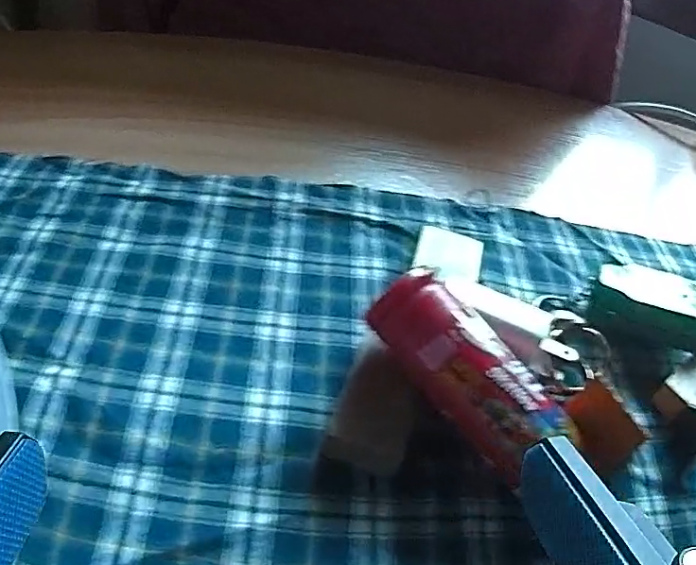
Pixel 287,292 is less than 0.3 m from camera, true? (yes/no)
Yes.
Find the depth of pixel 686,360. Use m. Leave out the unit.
0.227
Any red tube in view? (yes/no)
Yes.
